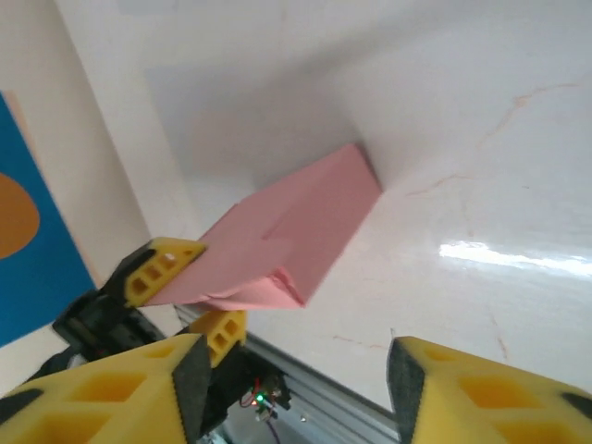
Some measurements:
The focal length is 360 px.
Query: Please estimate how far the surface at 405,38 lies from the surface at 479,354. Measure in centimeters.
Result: 19.9 cm
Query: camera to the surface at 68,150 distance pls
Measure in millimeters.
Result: 686 mm
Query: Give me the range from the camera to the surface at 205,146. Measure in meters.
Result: 0.411 m
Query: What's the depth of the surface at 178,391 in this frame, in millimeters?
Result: 72 mm
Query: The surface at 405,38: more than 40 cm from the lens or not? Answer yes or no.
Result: no
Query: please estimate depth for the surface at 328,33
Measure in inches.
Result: 9.0 in
